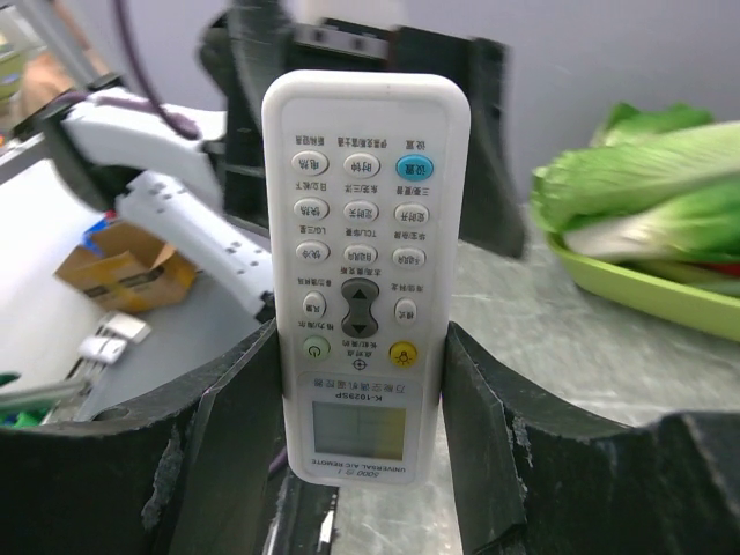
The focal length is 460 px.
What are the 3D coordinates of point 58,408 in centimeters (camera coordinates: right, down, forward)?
(-54.3, 22.7, 76.3)

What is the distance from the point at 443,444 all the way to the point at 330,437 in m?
0.372

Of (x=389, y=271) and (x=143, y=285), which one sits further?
(x=143, y=285)

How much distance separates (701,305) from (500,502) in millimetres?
443

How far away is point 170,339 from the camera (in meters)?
0.806

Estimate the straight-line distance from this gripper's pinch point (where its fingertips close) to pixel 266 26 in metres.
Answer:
0.140

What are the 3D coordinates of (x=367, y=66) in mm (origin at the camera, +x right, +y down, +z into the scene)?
(-6, -107, 233)

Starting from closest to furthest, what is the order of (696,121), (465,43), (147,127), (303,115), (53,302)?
(303,115) → (465,43) → (147,127) → (696,121) → (53,302)

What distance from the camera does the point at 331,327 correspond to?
12.6cm

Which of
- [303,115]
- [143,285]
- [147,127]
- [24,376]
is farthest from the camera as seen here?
[24,376]

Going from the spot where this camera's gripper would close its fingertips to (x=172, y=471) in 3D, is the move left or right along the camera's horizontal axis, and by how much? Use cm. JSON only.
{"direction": "left", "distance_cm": 2.6}

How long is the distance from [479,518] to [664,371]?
1.488ft

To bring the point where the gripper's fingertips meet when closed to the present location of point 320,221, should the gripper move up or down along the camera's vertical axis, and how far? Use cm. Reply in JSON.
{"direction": "up", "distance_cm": 3.2}

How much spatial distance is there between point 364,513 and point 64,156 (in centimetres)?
46.5

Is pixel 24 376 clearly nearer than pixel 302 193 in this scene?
No

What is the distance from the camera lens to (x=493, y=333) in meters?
0.564

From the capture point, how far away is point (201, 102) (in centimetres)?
74.0

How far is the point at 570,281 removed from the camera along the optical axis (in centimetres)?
57.9

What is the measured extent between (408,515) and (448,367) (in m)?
0.378

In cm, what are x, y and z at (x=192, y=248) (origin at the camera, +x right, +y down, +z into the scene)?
(-21.1, -3.1, 51.4)

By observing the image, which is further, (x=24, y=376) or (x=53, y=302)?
(x=53, y=302)

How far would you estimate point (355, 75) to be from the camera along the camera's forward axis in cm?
10.3

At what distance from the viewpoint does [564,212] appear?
1.532 ft

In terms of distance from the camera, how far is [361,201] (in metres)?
0.111

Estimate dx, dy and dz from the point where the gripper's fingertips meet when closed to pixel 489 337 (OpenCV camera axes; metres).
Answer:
(0.142, 0.058, 0.412)

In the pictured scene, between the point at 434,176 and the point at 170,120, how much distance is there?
347mm

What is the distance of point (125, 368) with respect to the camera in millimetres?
793
